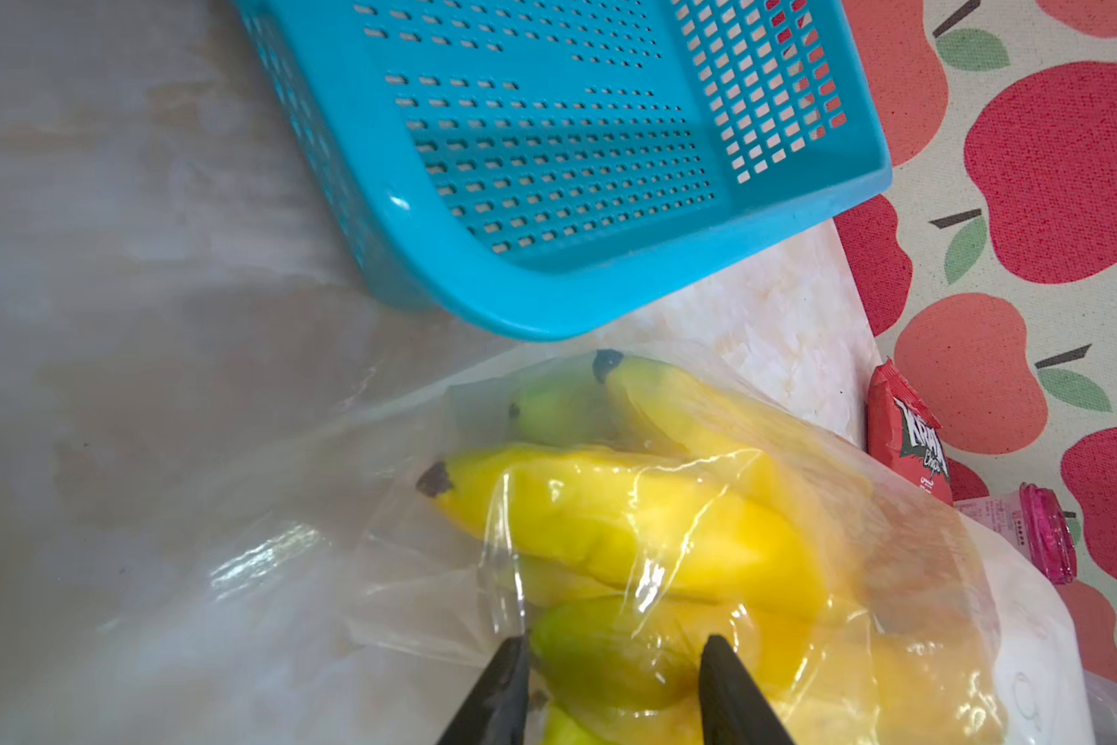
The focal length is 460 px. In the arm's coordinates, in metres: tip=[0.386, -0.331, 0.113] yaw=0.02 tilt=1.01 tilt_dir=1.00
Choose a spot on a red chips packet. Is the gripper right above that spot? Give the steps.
Red chips packet: pixel (904, 442)
Going straight down, the gripper lands at: (618, 657)
Error right in the image ≈ 0.415 m
Error up in the image ≈ 0.112 m
Image right, in the arm's axes = (cos(yaw), sin(yaw)) = (cos(0.02), sin(0.02)) = (1.000, 0.020)
Image up, in the arm's axes = (-sin(yaw), cos(yaw)) = (-0.020, 1.000)
Move = error right × image right + error up × image up = 0.415 × (1.000, 0.020) + 0.112 × (-0.020, 1.000) = (0.413, 0.120) m
Target = tip + move = (0.386, -0.331) + (0.413, 0.120) = (0.799, -0.211) m
Distance to move = √(0.413² + 0.120²) = 0.430 m
Lined up (within 0.02 m)? 0.430 ≥ 0.02, so no
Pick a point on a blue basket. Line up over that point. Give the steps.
Blue basket: pixel (559, 149)
Going straight down, the gripper lands at: (618, 657)
Error right in the image ≈ 0.038 m, after correcting for the viewing angle (in raw pixels, the point is left of the landing spot)
Error up in the image ≈ 0.213 m
Image right, in the arm's axes = (cos(yaw), sin(yaw)) = (cos(0.02), sin(0.02)) = (1.000, 0.020)
Image up, in the arm's axes = (-sin(yaw), cos(yaw)) = (-0.020, 1.000)
Move = error right × image right + error up × image up = 0.038 × (1.000, 0.020) + 0.213 × (-0.020, 1.000) = (0.034, 0.214) m
Target = tip + move = (0.386, -0.331) + (0.034, 0.214) = (0.420, -0.117) m
Distance to move = √(0.034² + 0.214²) = 0.217 m
Lined up before the move (within 0.02 m)? 0.217 ≥ 0.02, so no
